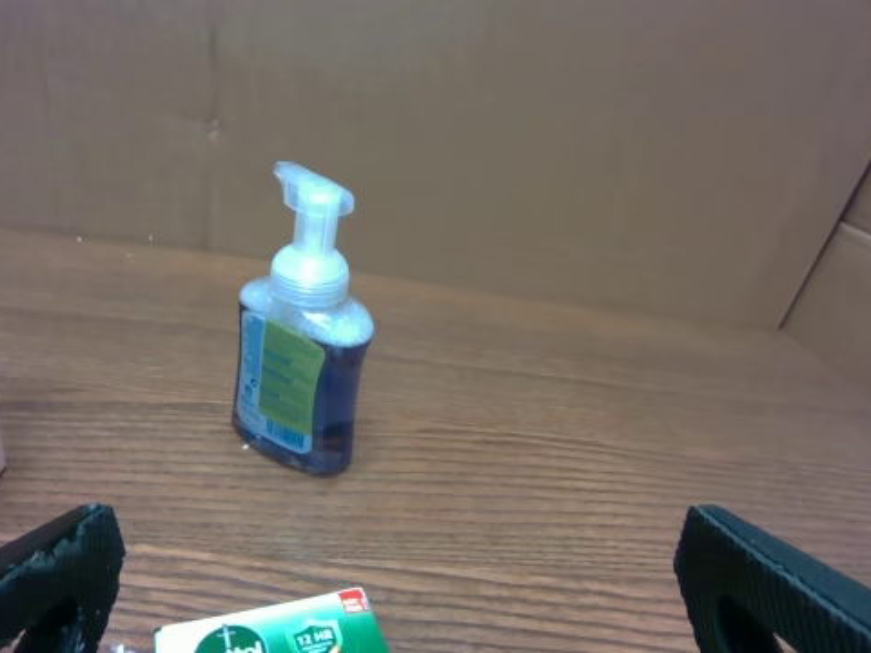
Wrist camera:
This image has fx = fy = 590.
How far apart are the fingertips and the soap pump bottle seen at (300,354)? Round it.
Approximately 23 cm.
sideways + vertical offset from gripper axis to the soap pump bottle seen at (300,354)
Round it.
5 cm left; 8 cm down.
